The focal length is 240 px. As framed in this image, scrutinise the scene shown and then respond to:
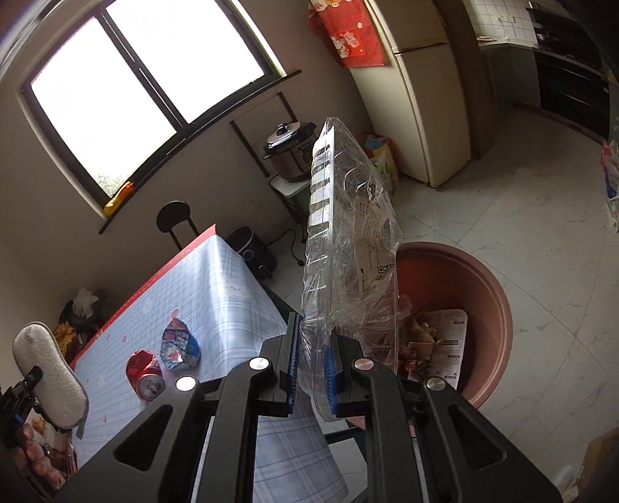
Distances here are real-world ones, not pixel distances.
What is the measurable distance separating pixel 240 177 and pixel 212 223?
0.34 metres

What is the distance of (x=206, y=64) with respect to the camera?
100.2 centimetres

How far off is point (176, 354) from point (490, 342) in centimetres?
46.4

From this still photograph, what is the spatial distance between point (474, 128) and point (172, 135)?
1949 millimetres

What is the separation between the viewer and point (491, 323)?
0.761 ft

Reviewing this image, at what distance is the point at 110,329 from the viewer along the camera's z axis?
0.59 m

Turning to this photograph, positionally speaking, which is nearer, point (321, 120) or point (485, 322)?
point (485, 322)

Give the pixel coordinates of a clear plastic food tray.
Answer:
[348,240]

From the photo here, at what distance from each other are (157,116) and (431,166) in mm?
1662

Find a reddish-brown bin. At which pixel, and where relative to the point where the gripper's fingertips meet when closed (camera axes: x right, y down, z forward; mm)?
(491,293), offset (227, 9, 100)

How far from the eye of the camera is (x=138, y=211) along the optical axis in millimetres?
1142

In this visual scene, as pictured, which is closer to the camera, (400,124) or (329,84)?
(400,124)

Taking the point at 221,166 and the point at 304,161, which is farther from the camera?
the point at 221,166

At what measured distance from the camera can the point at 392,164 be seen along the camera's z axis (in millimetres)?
1392

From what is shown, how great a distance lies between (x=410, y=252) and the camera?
322 millimetres

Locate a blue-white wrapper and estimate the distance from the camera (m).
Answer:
(178, 344), 0.338 m

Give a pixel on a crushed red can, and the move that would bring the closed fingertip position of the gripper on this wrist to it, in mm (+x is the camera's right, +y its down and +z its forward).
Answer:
(144, 371), offset (-280, 159, 172)

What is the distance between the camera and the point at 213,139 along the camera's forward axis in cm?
116.6

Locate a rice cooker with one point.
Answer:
(288, 151)

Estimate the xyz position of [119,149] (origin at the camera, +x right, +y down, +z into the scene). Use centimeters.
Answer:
(-116.0, -66.2, 100.6)

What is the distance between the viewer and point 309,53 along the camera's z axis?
107.9cm

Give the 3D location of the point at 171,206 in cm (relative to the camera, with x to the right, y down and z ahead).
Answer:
(-62.8, -23.4, 95.3)
